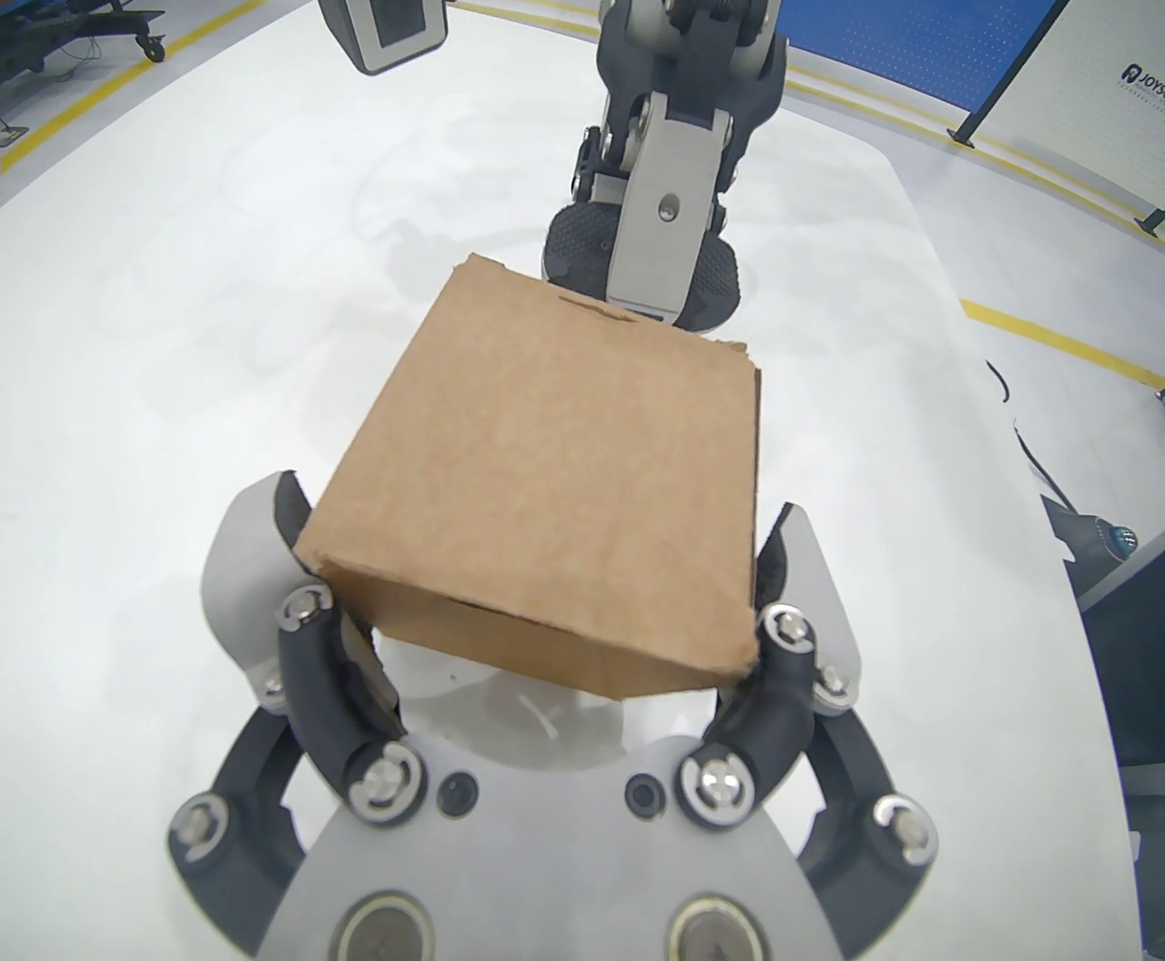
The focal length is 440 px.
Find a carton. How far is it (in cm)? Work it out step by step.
Location: (555, 474)
Edge pixels: (364, 422), (753, 555)
Size in pixels = sqrt((753 - 364)^2 + (555 - 422)^2) = 411 px
True size: about 8.3 cm
Distance = focal length * true size / size in pixels = 440 * 8.3 / 411 = 8.9 cm
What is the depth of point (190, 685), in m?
0.12
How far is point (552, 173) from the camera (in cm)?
28.1
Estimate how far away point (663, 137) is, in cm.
9.3
